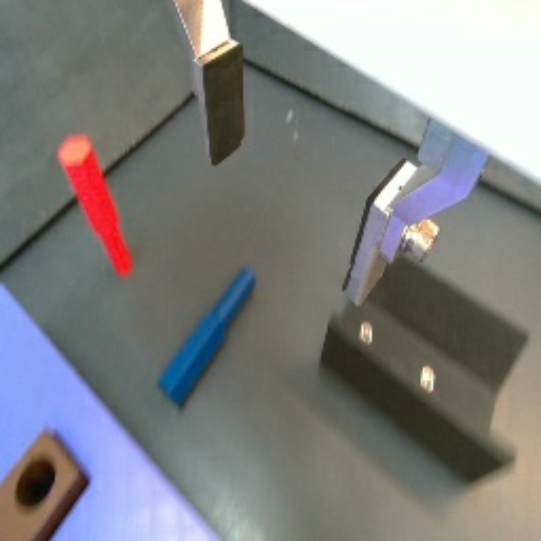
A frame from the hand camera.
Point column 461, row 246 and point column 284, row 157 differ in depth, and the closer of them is point column 461, row 246.
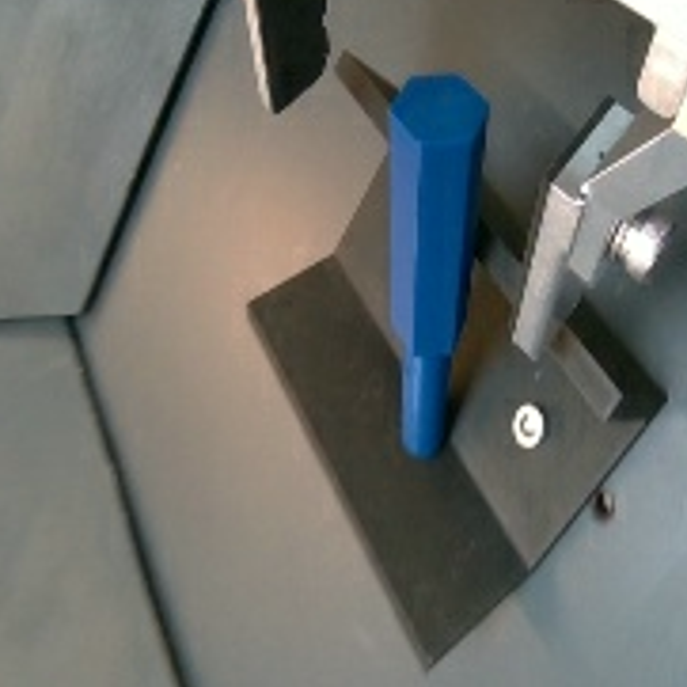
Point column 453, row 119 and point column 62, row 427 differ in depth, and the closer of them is point column 453, row 119.
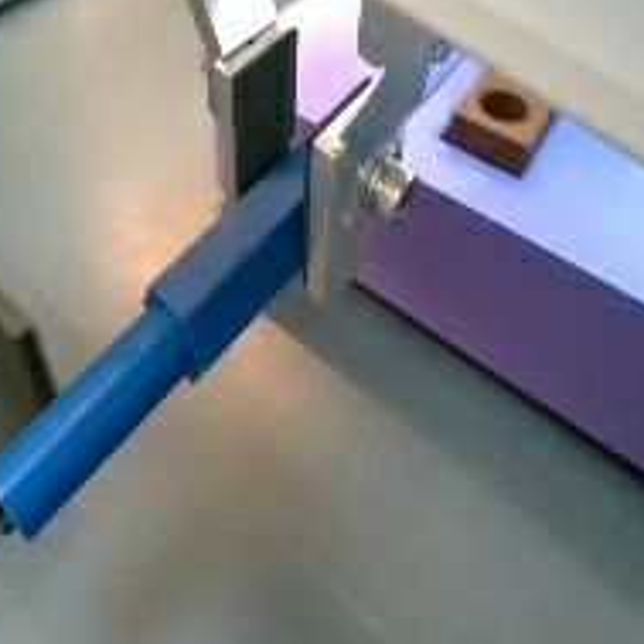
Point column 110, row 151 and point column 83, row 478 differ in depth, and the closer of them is point column 83, row 478.
